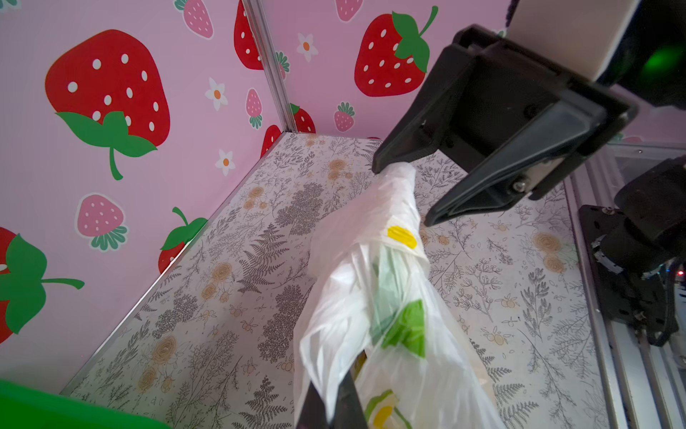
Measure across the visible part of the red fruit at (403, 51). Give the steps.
True size ≈ 16.0 cm
Opposite edges: (361, 43), (429, 56)
Apparent size = √((429 - 361)² + (56 - 43)²) = 69 px
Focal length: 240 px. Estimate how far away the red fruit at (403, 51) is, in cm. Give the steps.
Depth = focal length × true size / apparent size = 240 × 16.0 / 69 = 55.7 cm
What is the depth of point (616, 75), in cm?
12.3
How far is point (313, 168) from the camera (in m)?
0.64
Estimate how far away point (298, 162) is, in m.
0.66
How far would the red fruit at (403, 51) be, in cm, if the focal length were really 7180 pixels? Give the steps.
Depth = focal length × true size / apparent size = 7180 × 16.0 / 69 = 1664.9 cm
